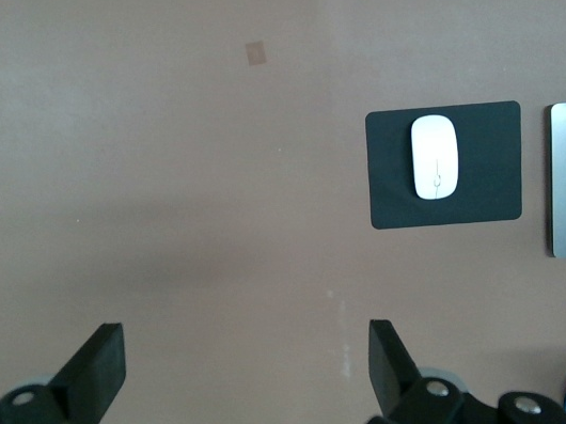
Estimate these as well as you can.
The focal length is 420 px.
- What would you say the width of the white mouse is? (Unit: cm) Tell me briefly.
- About 6.0 cm across.
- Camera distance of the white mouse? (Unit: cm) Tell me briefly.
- Maybe 55.4 cm.
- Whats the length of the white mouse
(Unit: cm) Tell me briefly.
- About 11.5 cm, I think.
